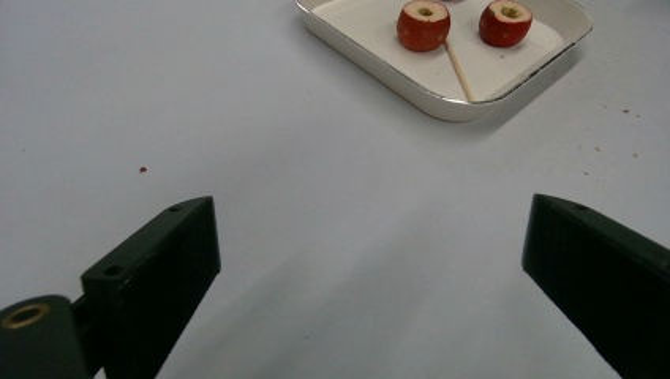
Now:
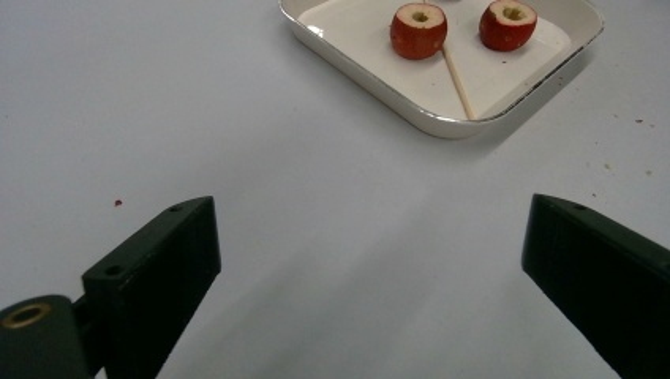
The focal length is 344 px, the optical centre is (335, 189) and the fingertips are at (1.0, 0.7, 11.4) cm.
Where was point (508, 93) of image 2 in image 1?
[505, 83]
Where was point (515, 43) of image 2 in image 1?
[513, 39]
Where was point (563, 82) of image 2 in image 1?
[556, 76]
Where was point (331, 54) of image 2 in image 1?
[343, 43]
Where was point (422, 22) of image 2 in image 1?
[427, 16]
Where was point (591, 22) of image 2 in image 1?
[581, 23]
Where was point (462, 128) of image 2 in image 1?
[465, 110]
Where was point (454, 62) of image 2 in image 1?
[456, 54]
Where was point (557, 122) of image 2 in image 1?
[551, 110]
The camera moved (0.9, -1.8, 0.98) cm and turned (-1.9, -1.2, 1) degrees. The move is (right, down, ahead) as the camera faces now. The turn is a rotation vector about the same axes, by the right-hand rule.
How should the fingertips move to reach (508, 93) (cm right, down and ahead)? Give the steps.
Same point in image 1: (505, 83)
Lens distortion: small
Corrected for the turn = (505, 83) rotated by (1.9, 1.2, -1) degrees = (514, 66)
Disparity in y = 66 − 93 = -27 px
Pixels from centre = 66 − 189 = -123 px
Depth = (focal length × move down − pixels from centre × move ahead) ÷ disparity = (344 × (-1.8) − (-123) × 0.98) ÷ (-27) = (-619.2 − (-120.54)) ÷ (-27) = -498.66 ÷ (-27) = 18.5 cm
Right of the camera = (x − centre x) × depth ÷ focal length = (508 − 335) × 18.5 ÷ 344 = 9.3 cm
Down from the camera = (y − centre y) × depth ÷ focal length = (93 − 189) × 18.5 ÷ 344 = -5.2 cm
From the fingertips = (right, down, depth) − fingertips = (9.3, -5.2, 18.5) − (1.0, 0.7, 11.4) = (8.3, -5.9, 7.1) cm
Would the fingertips close on that exact spot? no
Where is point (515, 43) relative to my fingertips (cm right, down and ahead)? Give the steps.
Same point in image 1: (513, 39)
Lens distortion: small
Corrected for the turn = (513, 39) rotated by (1.9, 1.2, -1) degrees = (522, 20)
Disparity in y = 20 − 43 = -23 px
Pixels from centre = 20 − 189 = -169 px
Depth = (focal length × move down − pixels from centre × move ahead) ÷ disparity = (344 × (-1.8) − (-169) × 0.98) ÷ (-23) = (-619.2 − (-165.62)) ÷ (-23) = -453.58 ÷ (-23) = 19.7 cm
Right of the camera ≈ 10.4 cm
Down from the camera ≈ -8.5 cm
From the fingertips = (right, down, depth) − fingertips = (10.4, -8.5, 19.7) − (1.0, 0.7, 11.4) = (9.4, -9.2, 8.3) cm
Would the fingertips close on that exact spot? no
